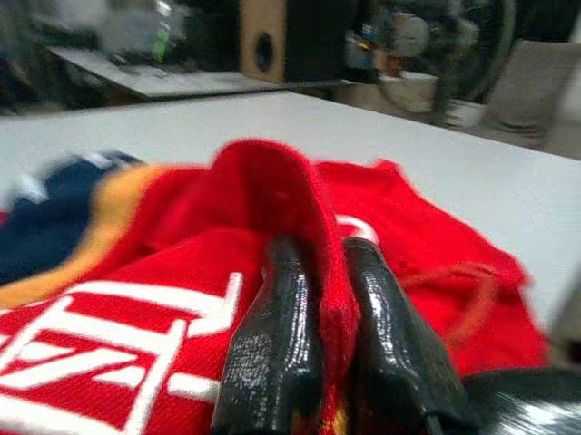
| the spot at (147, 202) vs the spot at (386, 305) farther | spot at (147, 202) |
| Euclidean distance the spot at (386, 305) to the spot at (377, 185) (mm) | 268 |
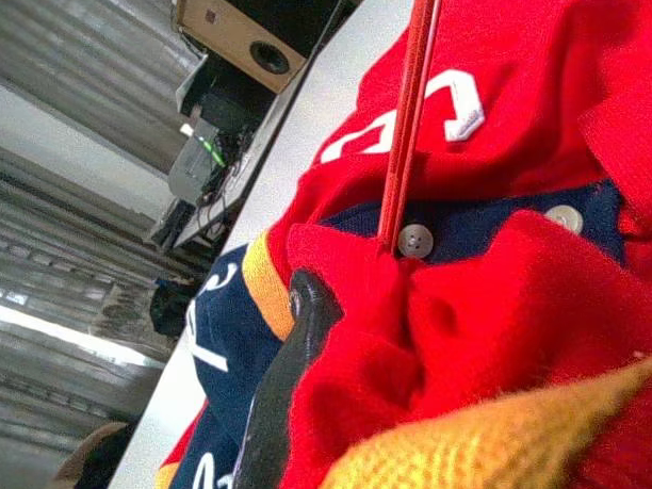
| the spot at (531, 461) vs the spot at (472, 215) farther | spot at (472, 215) |
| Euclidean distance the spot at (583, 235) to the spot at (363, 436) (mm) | 81 |
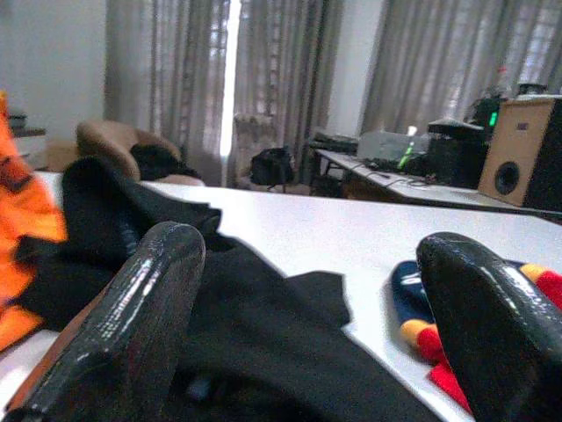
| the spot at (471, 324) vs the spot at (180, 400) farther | spot at (180, 400) |
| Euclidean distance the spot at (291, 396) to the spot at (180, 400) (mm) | 63 |
